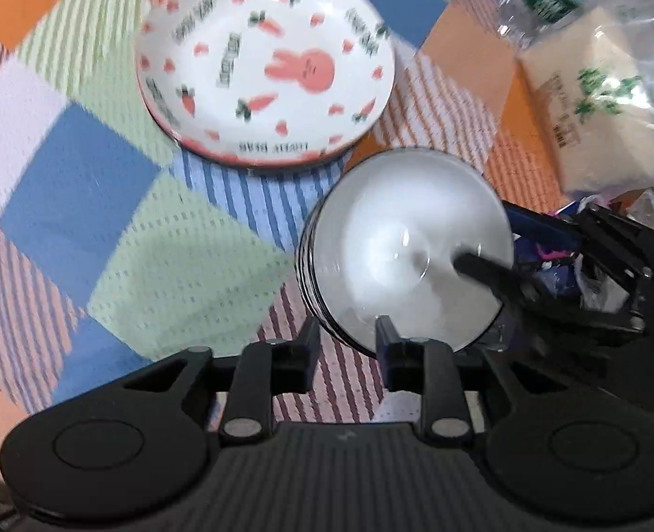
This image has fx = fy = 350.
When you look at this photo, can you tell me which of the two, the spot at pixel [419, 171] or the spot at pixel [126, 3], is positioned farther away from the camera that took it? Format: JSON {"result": "spot at pixel [126, 3]"}
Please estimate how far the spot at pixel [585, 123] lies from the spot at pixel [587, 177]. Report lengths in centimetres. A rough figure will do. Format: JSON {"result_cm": 7}
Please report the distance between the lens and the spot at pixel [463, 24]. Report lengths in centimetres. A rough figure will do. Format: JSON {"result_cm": 33}
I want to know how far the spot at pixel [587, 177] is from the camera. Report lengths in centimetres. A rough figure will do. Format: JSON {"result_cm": 31}
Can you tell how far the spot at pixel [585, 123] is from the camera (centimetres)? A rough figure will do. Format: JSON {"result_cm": 27}
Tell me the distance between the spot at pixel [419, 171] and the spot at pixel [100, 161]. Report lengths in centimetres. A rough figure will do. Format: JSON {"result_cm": 24}
